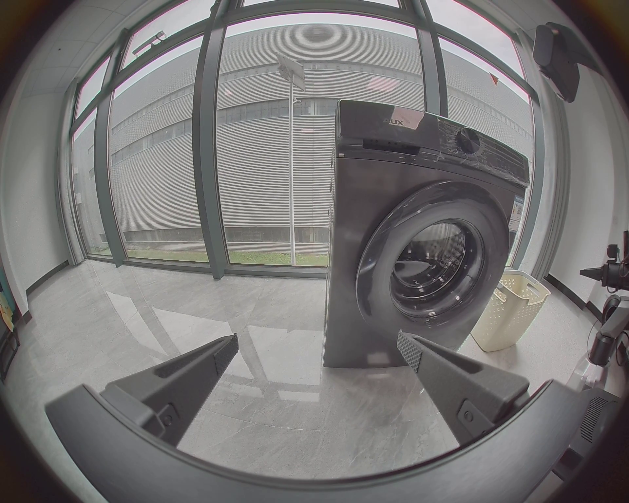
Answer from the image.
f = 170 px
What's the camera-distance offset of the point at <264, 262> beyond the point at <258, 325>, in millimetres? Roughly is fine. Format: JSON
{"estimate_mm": 474}
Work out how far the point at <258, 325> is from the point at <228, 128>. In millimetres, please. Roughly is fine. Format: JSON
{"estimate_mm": 1220}
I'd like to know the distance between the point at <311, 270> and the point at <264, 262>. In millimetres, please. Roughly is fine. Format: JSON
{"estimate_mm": 365}
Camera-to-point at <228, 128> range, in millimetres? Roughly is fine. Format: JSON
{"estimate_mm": 895}
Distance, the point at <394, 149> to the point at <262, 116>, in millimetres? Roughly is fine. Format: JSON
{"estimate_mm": 991}
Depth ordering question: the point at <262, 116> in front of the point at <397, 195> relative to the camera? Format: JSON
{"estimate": false}
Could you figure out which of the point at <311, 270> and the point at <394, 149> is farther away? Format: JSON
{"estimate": "point at <311, 270>"}
